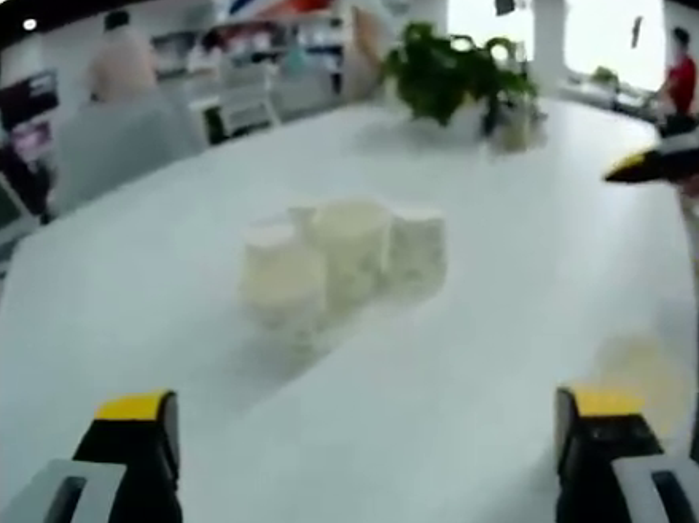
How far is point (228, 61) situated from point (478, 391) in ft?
17.262

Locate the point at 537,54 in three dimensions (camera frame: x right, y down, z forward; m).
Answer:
(2.798, -3.076, 3.806)

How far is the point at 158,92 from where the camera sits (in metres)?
0.843

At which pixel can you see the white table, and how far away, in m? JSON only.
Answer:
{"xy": [132, 336], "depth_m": 0.320}

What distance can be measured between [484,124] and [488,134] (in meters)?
0.027

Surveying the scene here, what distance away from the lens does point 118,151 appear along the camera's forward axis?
2.676 ft

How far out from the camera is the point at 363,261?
0.311 m

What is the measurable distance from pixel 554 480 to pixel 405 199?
0.447 m

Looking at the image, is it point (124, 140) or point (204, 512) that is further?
point (124, 140)

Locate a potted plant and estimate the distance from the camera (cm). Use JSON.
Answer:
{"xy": [456, 73], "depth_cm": 62.0}

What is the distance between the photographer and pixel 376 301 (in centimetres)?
34.2

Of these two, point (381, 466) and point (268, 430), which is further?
point (268, 430)

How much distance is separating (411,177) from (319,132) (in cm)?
47.3

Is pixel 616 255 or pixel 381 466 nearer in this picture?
pixel 381 466

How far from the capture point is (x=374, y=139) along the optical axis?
2.789ft

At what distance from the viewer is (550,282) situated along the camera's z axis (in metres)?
0.332

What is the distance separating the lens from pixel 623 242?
37.3 cm

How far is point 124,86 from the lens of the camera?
1.605 metres

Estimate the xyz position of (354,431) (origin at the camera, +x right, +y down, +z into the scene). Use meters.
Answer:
(0.003, 0.125, 0.227)
